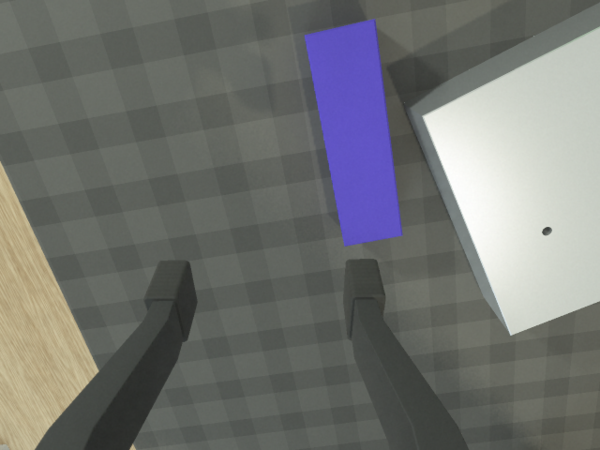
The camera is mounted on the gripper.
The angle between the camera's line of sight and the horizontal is 66°.
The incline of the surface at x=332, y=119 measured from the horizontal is 0°.
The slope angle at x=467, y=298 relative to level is 0°.
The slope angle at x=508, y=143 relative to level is 0°.
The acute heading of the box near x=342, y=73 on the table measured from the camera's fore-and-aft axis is 12°.
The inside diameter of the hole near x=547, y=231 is 0.5 cm.
